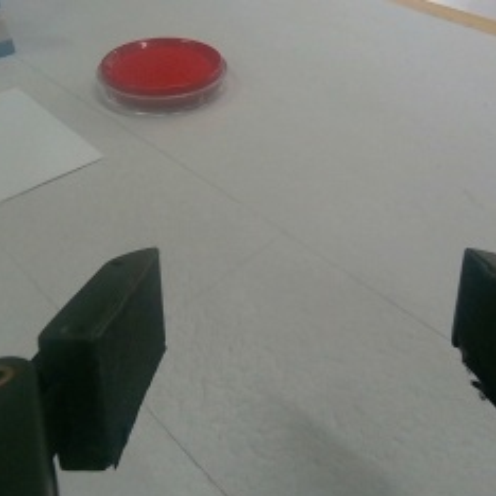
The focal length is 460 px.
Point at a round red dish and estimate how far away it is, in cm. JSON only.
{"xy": [162, 73], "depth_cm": 28.1}
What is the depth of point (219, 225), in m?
0.206
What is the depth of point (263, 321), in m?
0.171
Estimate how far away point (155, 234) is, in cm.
20.1
